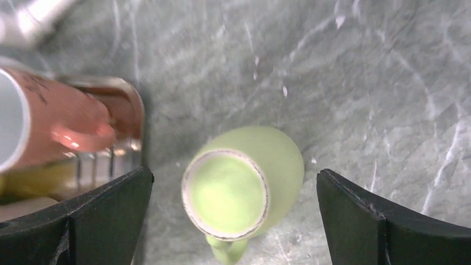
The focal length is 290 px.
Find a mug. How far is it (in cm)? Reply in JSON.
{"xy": [28, 120], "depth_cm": 21.3}
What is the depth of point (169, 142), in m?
0.30
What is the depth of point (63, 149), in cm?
25.4
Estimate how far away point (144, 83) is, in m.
0.30
